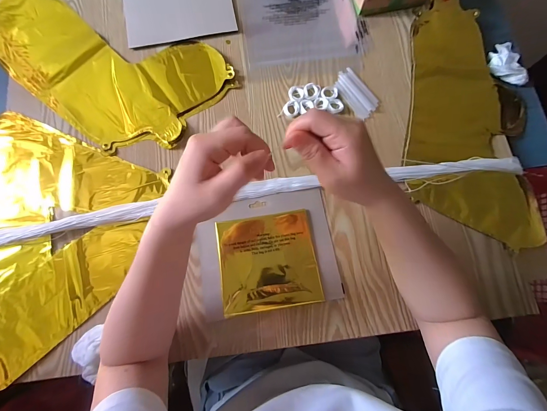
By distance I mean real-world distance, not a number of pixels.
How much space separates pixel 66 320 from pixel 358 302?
412 mm

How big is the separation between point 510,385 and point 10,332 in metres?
0.586

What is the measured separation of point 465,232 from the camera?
1.408 ft

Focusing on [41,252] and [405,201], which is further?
[41,252]

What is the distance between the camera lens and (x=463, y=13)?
1.636 feet

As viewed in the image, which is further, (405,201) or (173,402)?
(173,402)

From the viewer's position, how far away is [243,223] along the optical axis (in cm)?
40.9

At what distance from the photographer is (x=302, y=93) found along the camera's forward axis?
461 millimetres

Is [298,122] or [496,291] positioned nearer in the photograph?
[298,122]

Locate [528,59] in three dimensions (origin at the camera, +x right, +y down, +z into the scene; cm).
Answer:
(105.5, -60.5, 118.7)

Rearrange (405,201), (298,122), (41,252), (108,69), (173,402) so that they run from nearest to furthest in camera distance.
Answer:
1. (298,122)
2. (405,201)
3. (41,252)
4. (108,69)
5. (173,402)

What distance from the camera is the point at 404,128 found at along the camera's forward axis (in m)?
0.459

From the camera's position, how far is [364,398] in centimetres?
28.9

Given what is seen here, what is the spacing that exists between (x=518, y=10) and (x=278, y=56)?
121.3 centimetres

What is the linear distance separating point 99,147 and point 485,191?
23.98 inches

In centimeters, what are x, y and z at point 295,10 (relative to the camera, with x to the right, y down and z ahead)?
(3.9, -36.0, 50.7)

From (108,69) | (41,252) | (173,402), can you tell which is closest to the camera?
(41,252)

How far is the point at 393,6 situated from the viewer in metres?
0.505

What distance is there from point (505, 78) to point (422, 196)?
0.937 ft

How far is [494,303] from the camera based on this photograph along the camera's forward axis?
40.7 cm

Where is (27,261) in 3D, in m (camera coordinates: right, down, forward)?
(-0.363, 0.082, 0.391)

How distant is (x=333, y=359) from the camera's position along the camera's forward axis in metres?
0.524

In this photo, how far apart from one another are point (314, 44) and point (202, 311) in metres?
0.479
